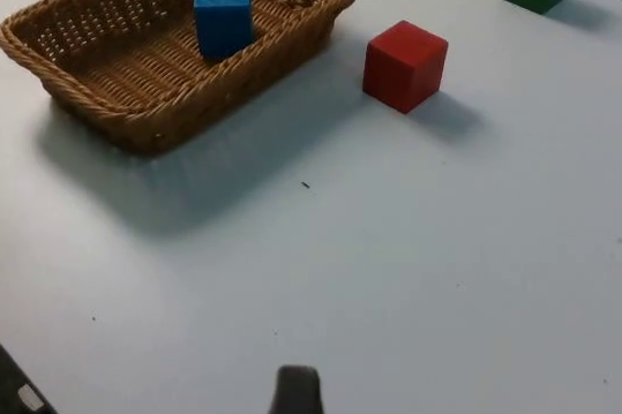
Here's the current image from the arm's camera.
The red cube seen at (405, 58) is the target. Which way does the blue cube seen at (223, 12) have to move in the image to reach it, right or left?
right

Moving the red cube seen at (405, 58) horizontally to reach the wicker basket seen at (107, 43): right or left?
left

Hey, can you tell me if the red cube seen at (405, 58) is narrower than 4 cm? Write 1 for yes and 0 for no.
0

